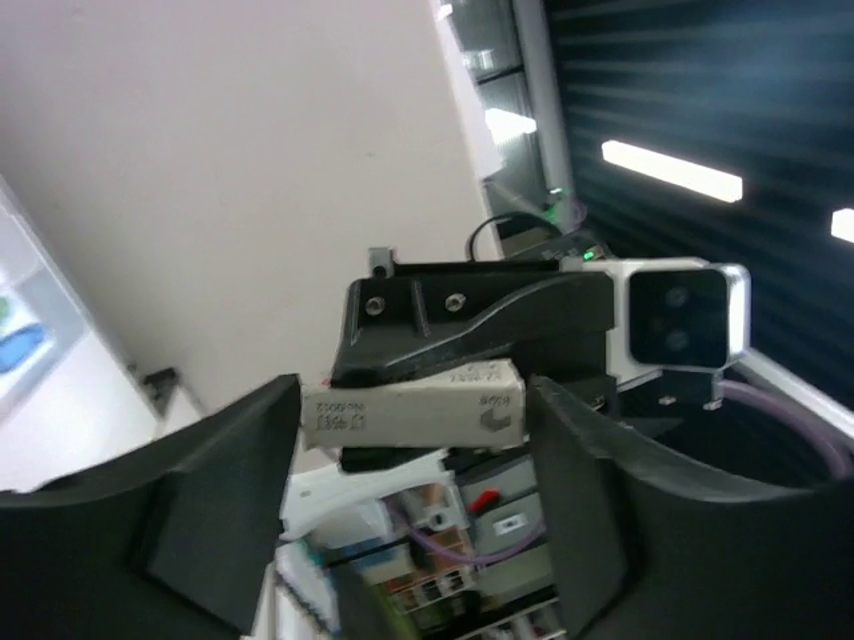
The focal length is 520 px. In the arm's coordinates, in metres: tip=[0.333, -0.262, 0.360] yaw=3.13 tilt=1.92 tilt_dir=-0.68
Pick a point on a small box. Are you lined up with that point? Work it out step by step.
Small box: at (470, 406)
Spot straight below the gripper: (408, 385)
Gap right in the picture ≈ 0.010 m
Gap up in the picture ≈ -0.018 m
Picture right, in the arm's axes = (cos(yaw), sin(yaw)) = (cos(3.13), sin(3.13)) = (-1.000, 0.012)
Picture up, in the arm's axes = (-sin(yaw), cos(yaw)) = (-0.012, -1.000)
Move = gap right × picture right + gap up × picture up = 0.010 × (-1.000, 0.012) + (-0.018) × (-0.012, -1.000) = (-0.010, 0.018) m
Target = tip + move = (0.333, -0.262) + (-0.010, 0.018) = (0.323, -0.244) m
Distance to move = √((-0.010)² + 0.018²) = 0.021 m
Lined up (within 0.02 m)? 0.021 ≥ 0.02, so no
